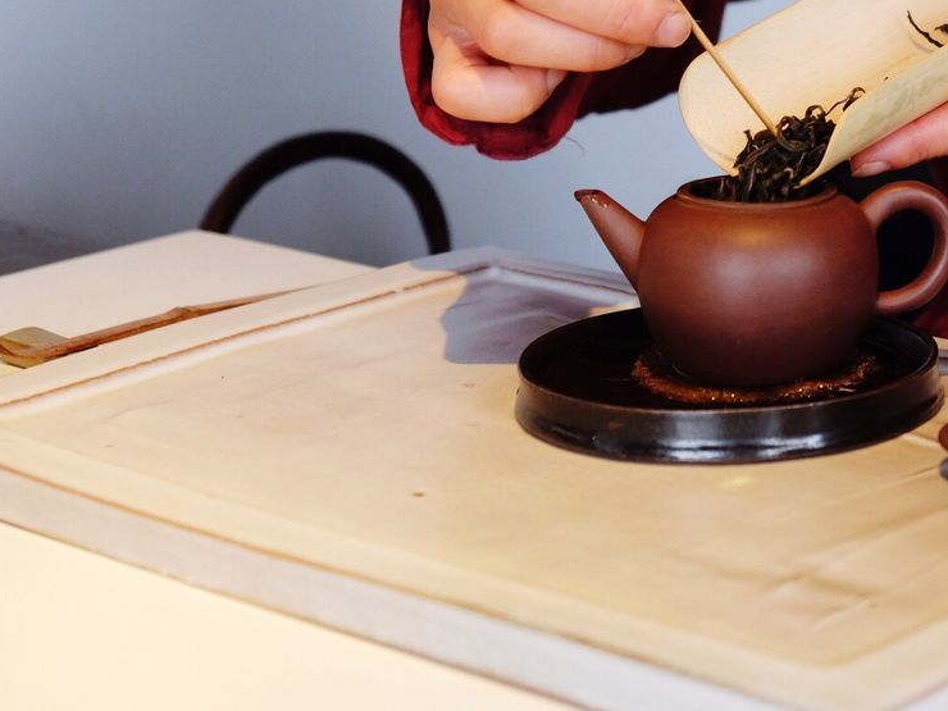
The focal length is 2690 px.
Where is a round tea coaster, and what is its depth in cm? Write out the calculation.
Position in the image: (702, 424)
Endpoints: (516, 399), (939, 401)
Size in the image = √((939 - 516)² + (401 - 399)²) = 423 px
Real size ≈ 12.9 cm
Depth = focal length × real size / size in the image = 2690 × 12.9 / 423 = 82.0 cm
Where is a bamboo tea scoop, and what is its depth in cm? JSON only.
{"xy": [882, 27], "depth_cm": 95.5}
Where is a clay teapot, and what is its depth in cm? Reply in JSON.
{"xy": [766, 274], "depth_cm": 81.6}
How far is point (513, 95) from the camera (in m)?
0.918
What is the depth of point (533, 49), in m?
0.885
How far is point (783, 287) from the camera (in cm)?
81.7
